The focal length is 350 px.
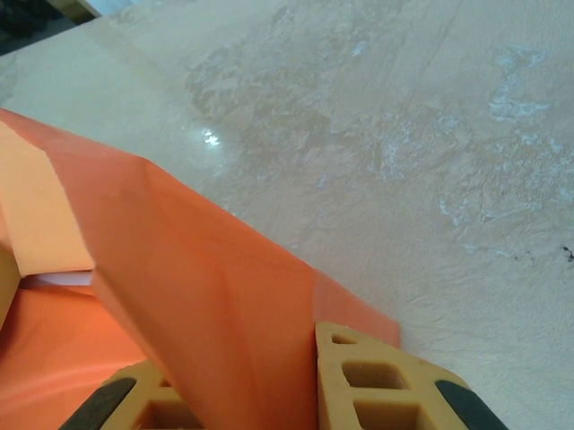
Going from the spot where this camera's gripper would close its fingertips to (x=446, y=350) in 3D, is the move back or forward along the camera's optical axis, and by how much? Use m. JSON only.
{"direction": "forward", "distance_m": 0.108}

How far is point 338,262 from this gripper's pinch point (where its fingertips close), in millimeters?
153

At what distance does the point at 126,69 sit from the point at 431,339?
0.419m

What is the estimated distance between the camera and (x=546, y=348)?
184mm

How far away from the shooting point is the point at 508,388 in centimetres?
18.6

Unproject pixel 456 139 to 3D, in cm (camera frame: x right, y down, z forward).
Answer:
(11.5, -4.9, 23.5)

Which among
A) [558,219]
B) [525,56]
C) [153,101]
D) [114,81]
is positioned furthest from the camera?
[114,81]

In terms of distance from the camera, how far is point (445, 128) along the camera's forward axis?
0.240 meters

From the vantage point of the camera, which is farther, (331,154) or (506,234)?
(331,154)

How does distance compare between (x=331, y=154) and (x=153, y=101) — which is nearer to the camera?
(x=331, y=154)

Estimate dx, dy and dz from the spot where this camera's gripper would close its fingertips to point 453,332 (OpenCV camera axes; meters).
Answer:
(0.097, 0.036, 0.109)

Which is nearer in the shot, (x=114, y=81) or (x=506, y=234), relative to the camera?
(x=506, y=234)

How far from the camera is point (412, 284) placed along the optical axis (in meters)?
0.220

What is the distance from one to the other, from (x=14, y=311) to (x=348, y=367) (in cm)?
13.0

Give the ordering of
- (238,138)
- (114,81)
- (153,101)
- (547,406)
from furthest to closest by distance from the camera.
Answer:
(114,81) > (153,101) > (238,138) > (547,406)

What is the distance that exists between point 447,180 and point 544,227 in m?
0.059

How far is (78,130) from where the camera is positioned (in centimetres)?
41.6

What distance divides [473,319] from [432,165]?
100 millimetres

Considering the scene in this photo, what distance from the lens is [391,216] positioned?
23.8cm

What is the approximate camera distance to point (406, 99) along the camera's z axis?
0.258 metres

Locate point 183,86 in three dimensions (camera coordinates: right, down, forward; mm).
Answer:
(-105, -130, 362)

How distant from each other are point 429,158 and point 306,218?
95 mm

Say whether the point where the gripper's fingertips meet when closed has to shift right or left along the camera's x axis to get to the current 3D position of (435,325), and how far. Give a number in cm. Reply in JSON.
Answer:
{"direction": "right", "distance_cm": 8.9}

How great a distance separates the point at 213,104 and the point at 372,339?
0.303 m

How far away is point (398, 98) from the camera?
0.855 feet

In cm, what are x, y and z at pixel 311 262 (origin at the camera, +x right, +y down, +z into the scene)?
(1.9, 3.5, 25.1)

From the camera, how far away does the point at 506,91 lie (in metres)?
0.230
